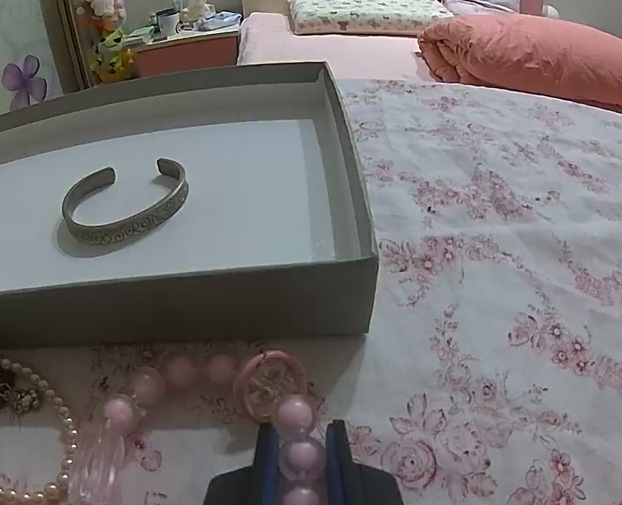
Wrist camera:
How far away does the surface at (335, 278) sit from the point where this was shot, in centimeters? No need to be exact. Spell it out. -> Thirteen centimetres
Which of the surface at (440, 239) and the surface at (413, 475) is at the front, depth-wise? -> The surface at (413, 475)
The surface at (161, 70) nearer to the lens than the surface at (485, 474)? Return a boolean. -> False
